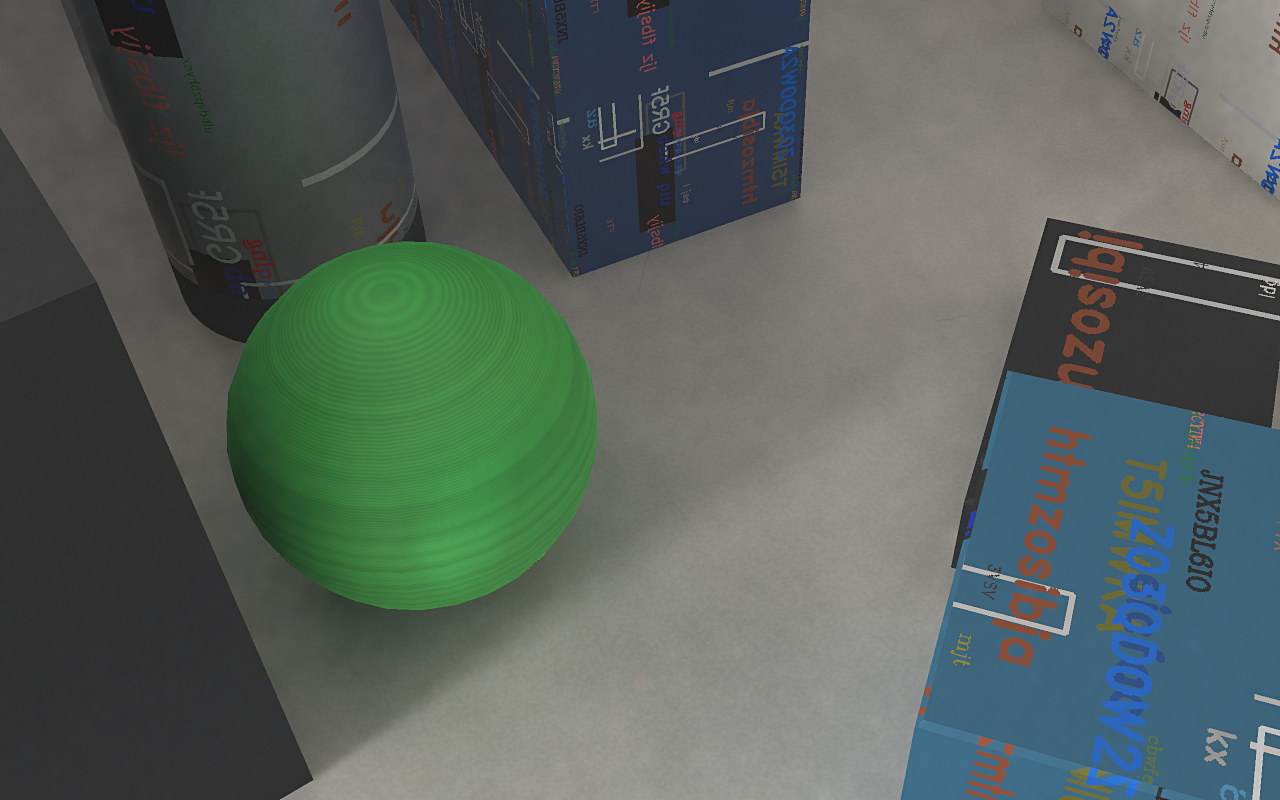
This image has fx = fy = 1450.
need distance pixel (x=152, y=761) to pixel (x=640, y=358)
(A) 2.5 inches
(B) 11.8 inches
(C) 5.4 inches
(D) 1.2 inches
(C) 5.4 inches
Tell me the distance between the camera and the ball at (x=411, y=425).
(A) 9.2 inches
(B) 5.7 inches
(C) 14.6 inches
(A) 9.2 inches
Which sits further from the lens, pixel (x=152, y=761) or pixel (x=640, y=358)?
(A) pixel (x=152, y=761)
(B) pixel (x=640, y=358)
(B) pixel (x=640, y=358)
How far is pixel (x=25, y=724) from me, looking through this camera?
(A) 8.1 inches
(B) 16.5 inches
(A) 8.1 inches
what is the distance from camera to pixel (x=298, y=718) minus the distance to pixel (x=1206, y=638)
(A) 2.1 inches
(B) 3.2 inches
(B) 3.2 inches
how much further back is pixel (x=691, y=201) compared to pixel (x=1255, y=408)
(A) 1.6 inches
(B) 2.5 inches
(B) 2.5 inches
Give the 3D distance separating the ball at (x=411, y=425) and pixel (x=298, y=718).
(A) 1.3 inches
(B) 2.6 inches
(B) 2.6 inches
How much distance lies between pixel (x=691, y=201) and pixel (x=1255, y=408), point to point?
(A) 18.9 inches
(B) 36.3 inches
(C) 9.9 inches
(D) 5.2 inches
(D) 5.2 inches
